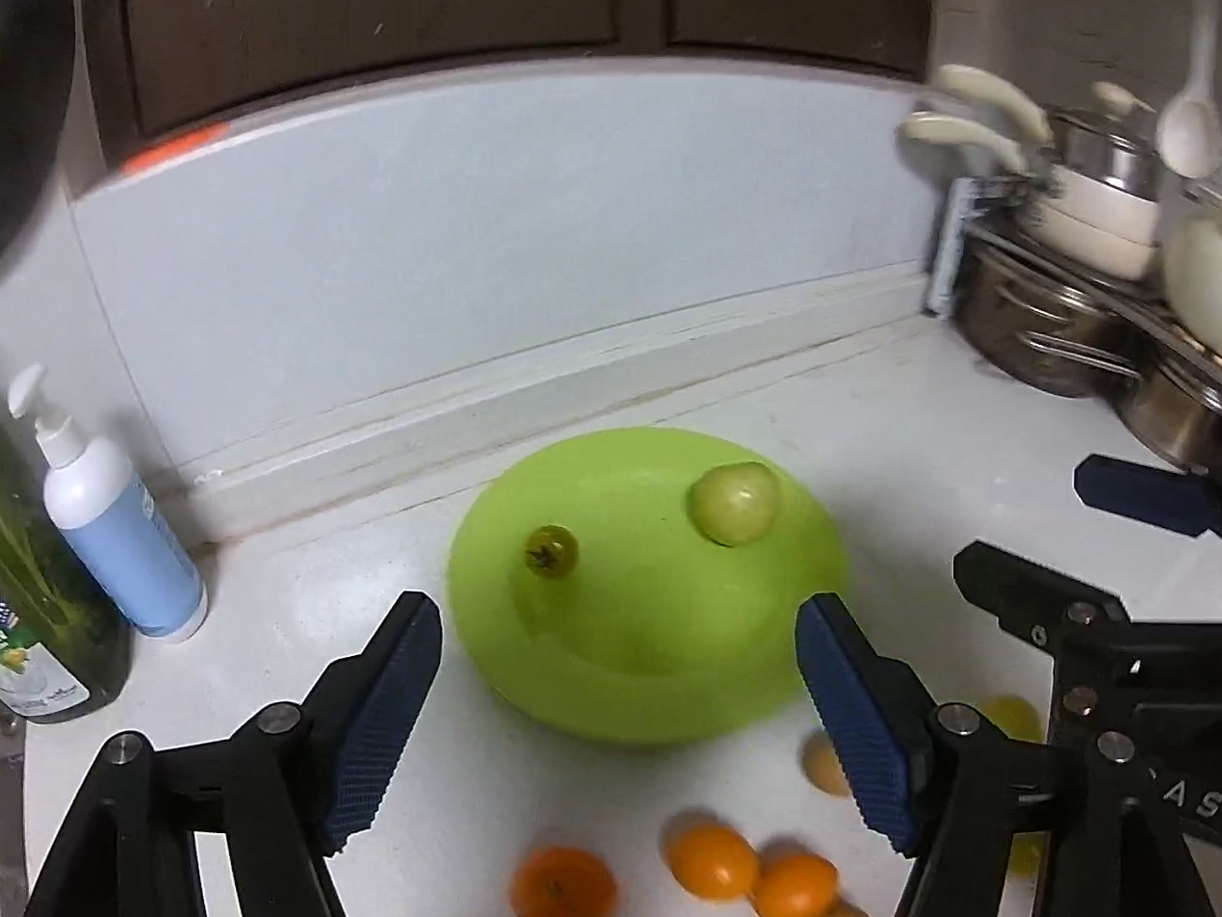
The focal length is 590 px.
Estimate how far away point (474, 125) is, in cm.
29.7
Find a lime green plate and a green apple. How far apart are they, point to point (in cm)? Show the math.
Lime green plate: at (626, 661), depth ≈ 28.5 cm
Green apple: at (733, 503), depth ≈ 32.2 cm
Offset in the image plane ≈ 9.7 cm
Depth offset = 32.2 − 28.5 = 3.7 cm
Distance = √(offset in the image plane² + depth offset²) = √(9.7² + 3.7²) = 10.4 cm
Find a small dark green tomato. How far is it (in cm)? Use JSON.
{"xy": [550, 551], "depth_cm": 31.4}
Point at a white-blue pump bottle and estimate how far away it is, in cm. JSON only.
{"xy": [115, 526], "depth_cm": 22.1}
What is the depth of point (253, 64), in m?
0.26
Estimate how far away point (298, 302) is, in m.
0.30
